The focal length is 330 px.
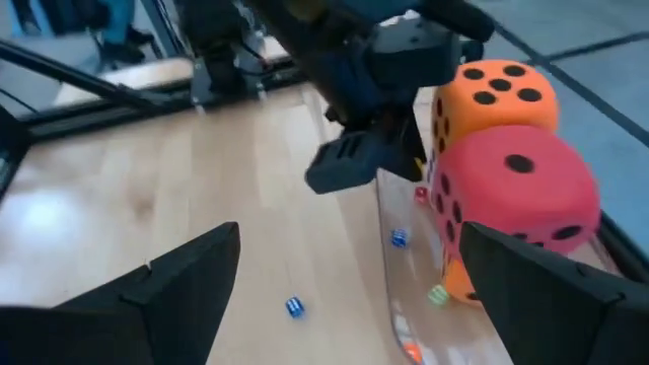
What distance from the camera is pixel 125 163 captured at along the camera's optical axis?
19.61 inches

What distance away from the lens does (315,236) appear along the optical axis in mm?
382

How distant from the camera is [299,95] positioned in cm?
55.5

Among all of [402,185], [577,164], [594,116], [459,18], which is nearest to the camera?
[577,164]

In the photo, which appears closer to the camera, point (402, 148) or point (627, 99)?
point (402, 148)

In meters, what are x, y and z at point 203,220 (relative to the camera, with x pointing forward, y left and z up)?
(0.415, 0.152, -0.050)

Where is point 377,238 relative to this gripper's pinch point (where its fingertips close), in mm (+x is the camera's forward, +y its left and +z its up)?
(262, -50, -47)

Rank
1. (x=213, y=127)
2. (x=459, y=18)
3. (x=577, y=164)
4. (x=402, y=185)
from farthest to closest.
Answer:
(x=213, y=127)
(x=402, y=185)
(x=459, y=18)
(x=577, y=164)

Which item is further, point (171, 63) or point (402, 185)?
point (171, 63)

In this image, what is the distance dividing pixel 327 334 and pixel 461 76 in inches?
10.26

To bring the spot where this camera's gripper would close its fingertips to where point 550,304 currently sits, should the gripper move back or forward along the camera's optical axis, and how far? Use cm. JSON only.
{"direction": "back", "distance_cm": 3.8}

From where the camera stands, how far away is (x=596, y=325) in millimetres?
60

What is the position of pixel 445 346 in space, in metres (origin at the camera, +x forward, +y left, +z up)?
(0.295, -0.110, -0.150)

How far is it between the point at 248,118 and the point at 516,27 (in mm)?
2302

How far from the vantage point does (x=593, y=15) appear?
2.12 metres

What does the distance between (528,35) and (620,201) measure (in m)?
1.27

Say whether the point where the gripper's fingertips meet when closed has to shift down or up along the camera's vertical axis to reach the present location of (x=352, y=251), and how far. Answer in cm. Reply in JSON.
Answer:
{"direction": "down", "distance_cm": 6.0}

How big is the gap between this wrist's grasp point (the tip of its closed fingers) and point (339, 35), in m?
0.16

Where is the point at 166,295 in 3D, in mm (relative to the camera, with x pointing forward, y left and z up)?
(66, 32, -23)

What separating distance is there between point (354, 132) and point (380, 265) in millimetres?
161

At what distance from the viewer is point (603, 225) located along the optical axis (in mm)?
339

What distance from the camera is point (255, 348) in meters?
0.31

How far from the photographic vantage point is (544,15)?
218.7cm

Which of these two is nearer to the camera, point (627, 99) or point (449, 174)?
point (449, 174)

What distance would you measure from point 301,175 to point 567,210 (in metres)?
0.31

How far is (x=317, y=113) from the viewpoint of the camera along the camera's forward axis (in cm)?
52.1

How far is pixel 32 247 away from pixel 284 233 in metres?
0.33
